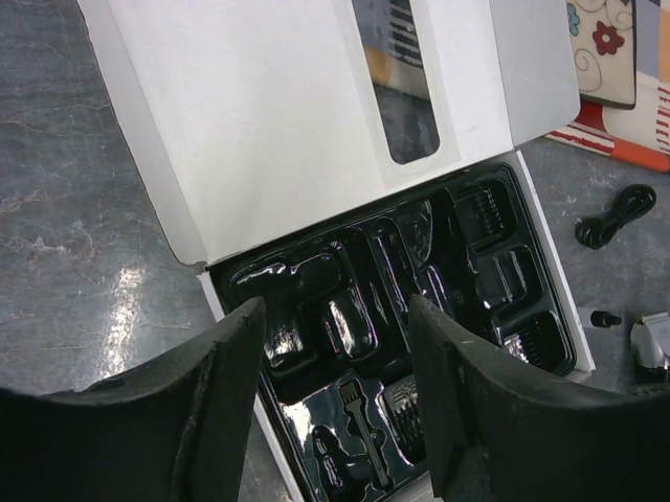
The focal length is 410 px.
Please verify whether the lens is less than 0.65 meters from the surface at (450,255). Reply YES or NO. YES
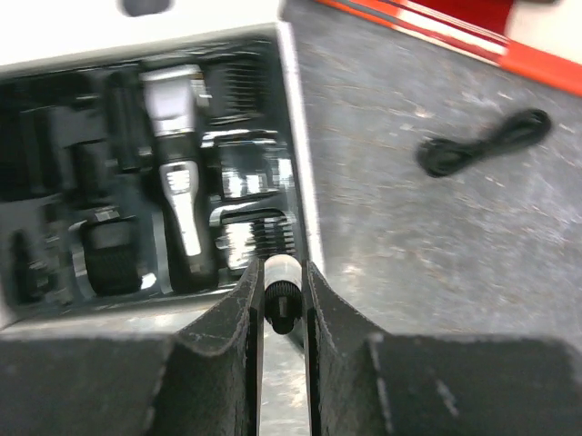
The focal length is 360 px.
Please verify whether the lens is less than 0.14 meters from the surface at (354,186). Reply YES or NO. NO
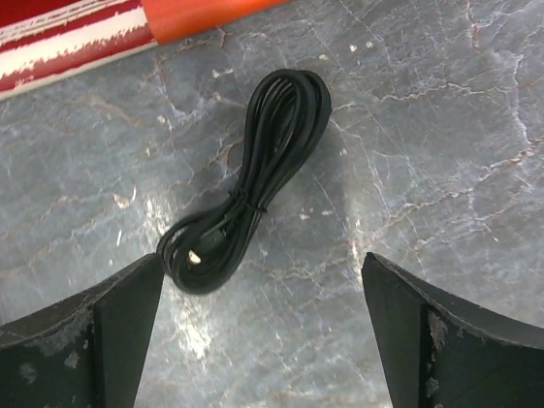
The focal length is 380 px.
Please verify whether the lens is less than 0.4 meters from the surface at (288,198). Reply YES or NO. YES
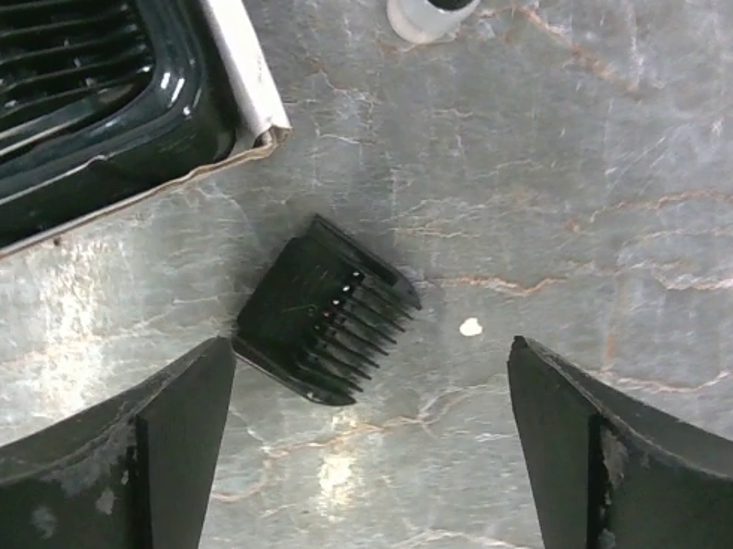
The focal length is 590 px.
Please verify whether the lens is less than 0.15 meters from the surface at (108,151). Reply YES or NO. YES
